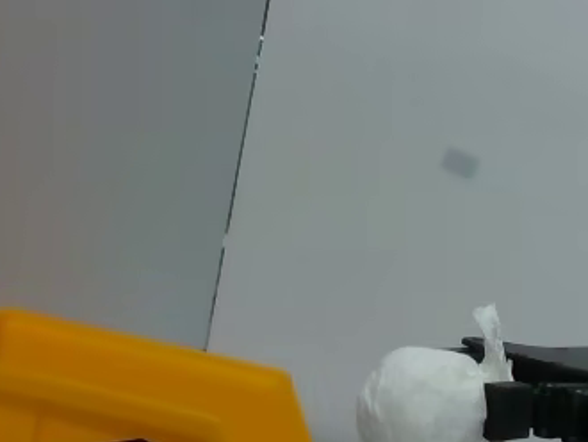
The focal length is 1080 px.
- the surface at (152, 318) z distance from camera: 0.89 metres
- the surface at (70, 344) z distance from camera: 0.64 metres
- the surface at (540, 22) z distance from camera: 0.90 metres
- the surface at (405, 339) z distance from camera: 0.94 metres
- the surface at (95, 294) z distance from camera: 0.81 metres
